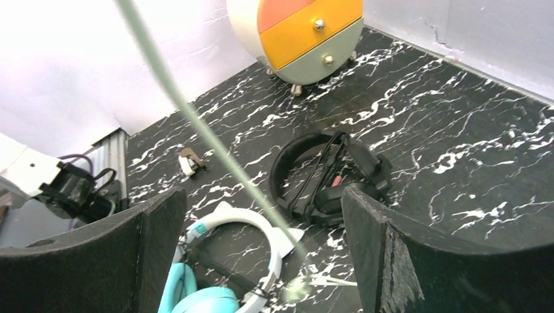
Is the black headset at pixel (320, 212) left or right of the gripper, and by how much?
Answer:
Best guess: 0.068 m to the right.
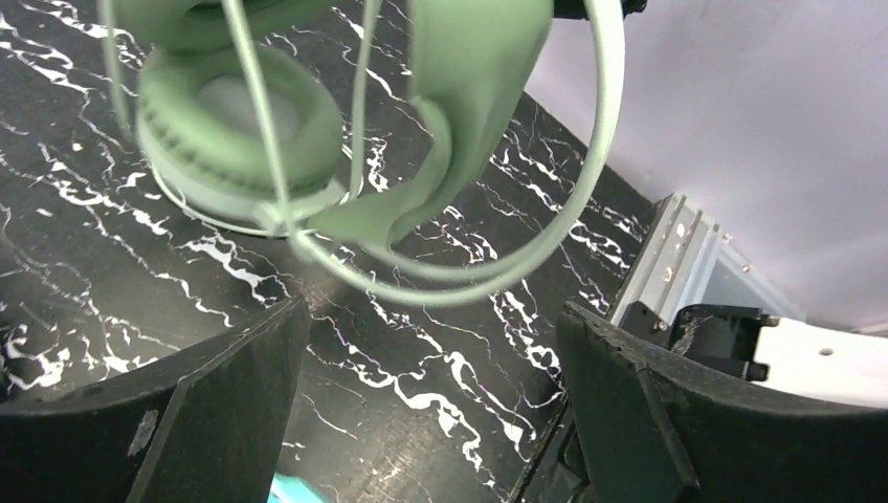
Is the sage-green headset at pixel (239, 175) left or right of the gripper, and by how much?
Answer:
Best guess: 0.085 m to the left.
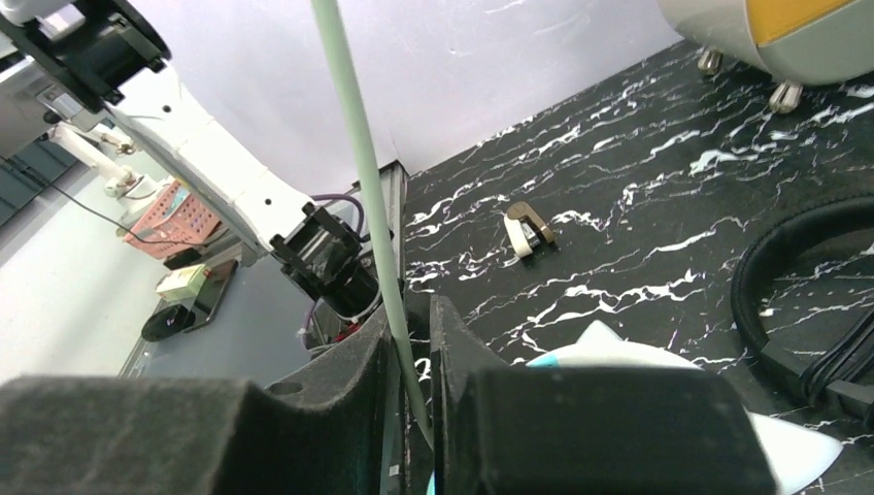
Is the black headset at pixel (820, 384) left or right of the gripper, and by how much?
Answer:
Best guess: 0.225 m to the right.
